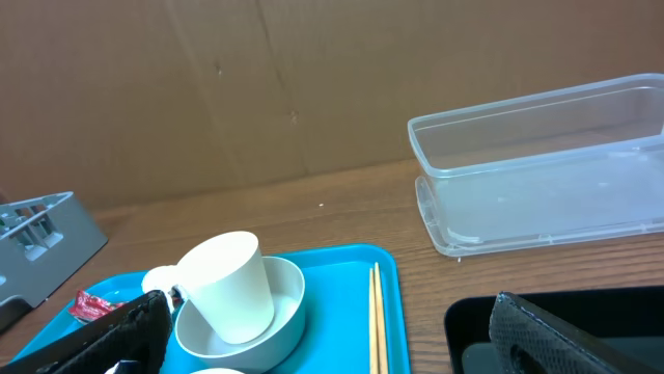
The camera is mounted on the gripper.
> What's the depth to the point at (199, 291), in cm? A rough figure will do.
28 cm
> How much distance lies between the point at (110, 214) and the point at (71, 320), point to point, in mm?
366 mm
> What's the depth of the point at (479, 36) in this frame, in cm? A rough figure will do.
52 cm
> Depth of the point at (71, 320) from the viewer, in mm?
407 mm
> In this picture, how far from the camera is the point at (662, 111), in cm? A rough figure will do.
41 cm
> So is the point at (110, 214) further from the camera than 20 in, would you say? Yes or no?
yes
